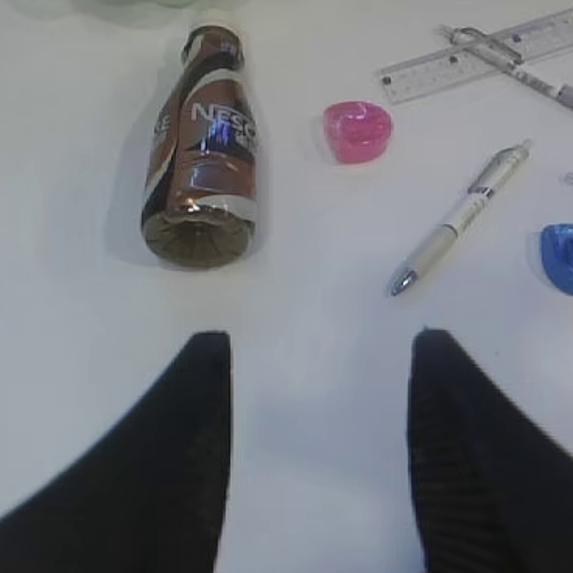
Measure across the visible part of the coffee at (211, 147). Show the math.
Actual size ≈ 5.4 cm
Opposite edges: (153, 147), (256, 147)
Apparent size = 256 - 153 = 103 px
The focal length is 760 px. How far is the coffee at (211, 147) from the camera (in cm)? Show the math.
Depth = focal length * actual size / apparent size = 760 * 5.4 / 103 = 39.8 cm
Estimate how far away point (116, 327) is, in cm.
38.9
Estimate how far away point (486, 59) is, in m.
0.530
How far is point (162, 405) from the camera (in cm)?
9.3
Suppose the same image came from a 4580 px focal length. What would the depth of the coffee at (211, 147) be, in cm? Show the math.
Depth = focal length * actual size / apparent size = 4580 * 5.4 / 103 = 240.1 cm
